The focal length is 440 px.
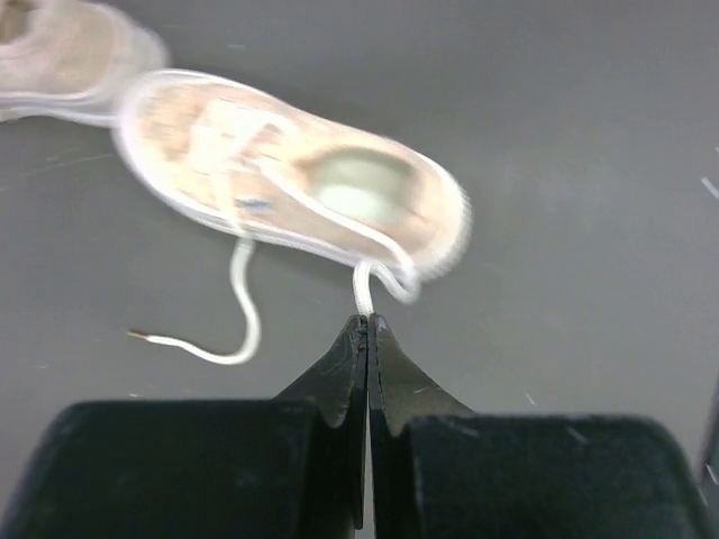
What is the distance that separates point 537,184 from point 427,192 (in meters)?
0.115

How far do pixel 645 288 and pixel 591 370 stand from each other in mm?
61

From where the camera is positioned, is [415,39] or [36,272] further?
[36,272]

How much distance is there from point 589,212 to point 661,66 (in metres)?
0.104

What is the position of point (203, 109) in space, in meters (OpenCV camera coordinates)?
(-0.106, -0.106, 0.287)

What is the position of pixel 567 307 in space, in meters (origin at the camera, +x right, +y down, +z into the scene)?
(0.129, 0.024, 0.278)

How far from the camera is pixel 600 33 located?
0.286 m

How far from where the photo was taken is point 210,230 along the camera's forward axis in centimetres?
32.7

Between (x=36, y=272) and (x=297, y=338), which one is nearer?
(x=297, y=338)

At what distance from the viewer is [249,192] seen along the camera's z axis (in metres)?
0.254

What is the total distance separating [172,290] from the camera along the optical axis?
329 mm

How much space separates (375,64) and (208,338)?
0.763 ft

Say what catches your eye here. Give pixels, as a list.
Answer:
- held lace (362, 290)
- loose lace (242, 303)

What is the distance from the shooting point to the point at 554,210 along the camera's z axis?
11.18 inches

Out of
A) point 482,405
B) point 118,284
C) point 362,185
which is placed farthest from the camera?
point 118,284

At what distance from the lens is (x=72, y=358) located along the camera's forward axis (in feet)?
1.121

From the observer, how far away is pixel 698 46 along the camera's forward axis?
0.900ft

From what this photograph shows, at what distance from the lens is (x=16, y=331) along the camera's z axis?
13.89 inches
